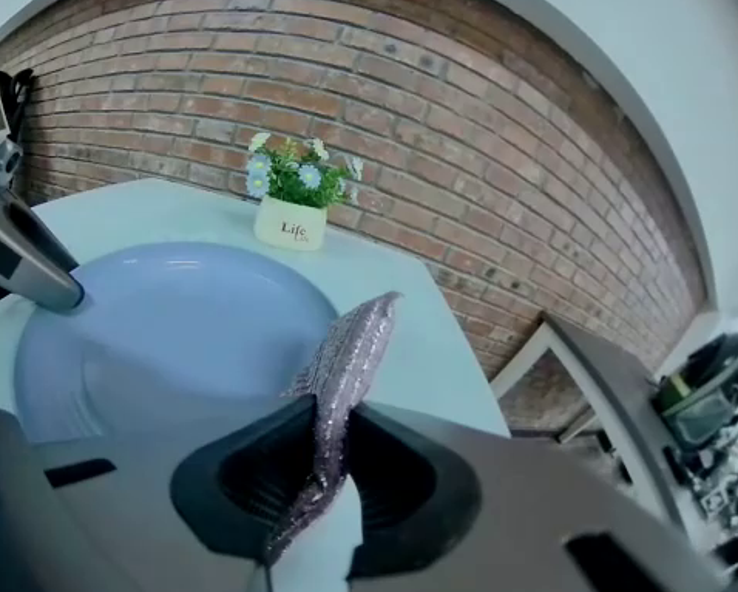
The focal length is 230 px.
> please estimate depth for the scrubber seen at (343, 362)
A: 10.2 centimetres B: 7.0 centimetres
A: 10.2 centimetres
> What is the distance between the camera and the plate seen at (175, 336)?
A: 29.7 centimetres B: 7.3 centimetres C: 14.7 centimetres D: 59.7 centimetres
C: 14.7 centimetres
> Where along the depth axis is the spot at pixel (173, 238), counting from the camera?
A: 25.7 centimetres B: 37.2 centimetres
A: 25.7 centimetres
